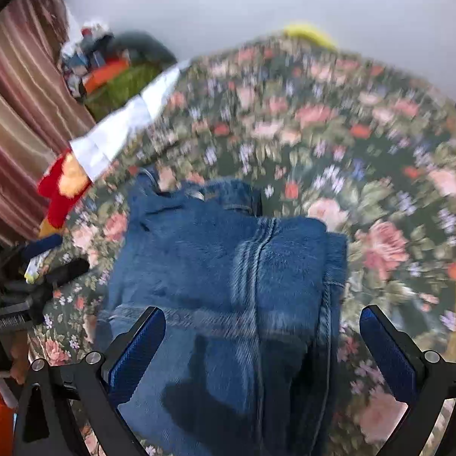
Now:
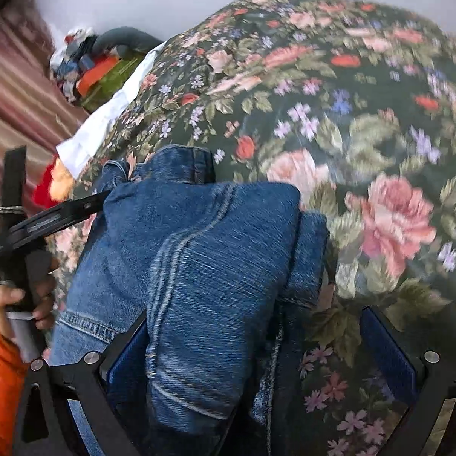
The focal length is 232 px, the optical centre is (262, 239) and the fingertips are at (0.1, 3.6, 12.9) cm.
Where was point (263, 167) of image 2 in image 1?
[305, 206]
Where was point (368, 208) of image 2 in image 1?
[369, 240]
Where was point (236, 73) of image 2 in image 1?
[268, 117]
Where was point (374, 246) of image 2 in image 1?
[372, 262]
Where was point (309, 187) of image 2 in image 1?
[334, 223]
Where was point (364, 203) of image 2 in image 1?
[367, 236]
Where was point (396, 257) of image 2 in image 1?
[384, 268]
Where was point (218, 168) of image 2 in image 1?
[266, 202]
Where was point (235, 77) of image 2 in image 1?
[274, 125]
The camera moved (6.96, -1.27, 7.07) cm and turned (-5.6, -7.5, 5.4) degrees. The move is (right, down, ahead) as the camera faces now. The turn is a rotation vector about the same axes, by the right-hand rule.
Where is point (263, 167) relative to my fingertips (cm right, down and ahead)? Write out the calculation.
In image 1: (305, 206)
Lens distortion: small
Corrected for the turn = (305, 206) rotated by (5.6, 7.5, -5.4) degrees = (334, 175)
Parallax in x = 334 - 263 = 71 px
Pixels from centre = 334 - 262 = 72 px
Depth = (focal length * move right - pixels from centre * move ahead) / parallax = (232 * 6.96 - 72 * 7.07) / 71 = (1614.72 - 509.04) / 71 = 1105.68 / 71 = 15.6 cm
Right of the camera = (x - centre x) * depth / focal length = (263 - 262) * 15.6 / 232 = 0.1 cm
Down from the camera = (y - centre y) * depth / focal length = (167 - 239) * 15.6 / 232 = -4.8 cm
Offset = (right, down, depth) - fingertips = (0.1, -4.8, 15.6) - (0.1, 3.6, 12.9) = (0.0, -8.4, 2.7) cm
Is that point where the fingertips would close? no
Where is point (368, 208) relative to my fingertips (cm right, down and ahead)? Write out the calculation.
In image 1: (369, 240)
Lens distortion: too large to triangulate
Estimated depth ~ 12.3 cm
Right of the camera ~ 6.1 cm
Down from the camera ~ -1.7 cm
Offset = (right, down, depth) - fingertips = (6.1, -1.7, 12.3) - (0.1, 3.6, 12.9) = (6.0, -5.3, -0.6) cm
Is that point where the fingertips would close? no
